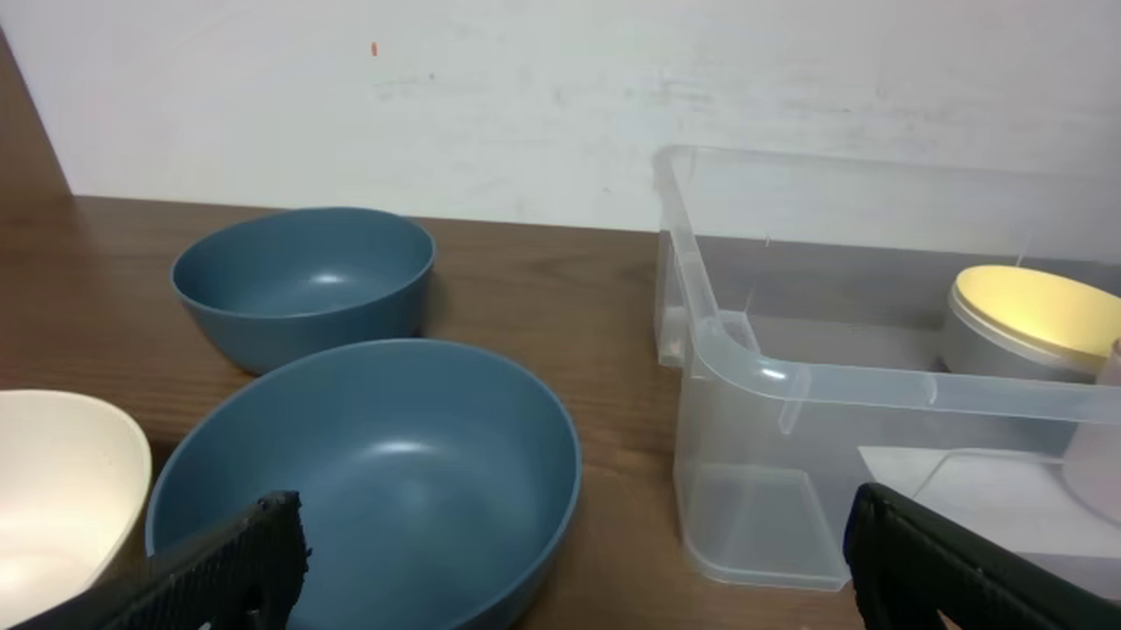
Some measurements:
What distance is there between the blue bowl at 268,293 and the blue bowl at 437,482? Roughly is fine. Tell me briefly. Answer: Roughly 24 cm.
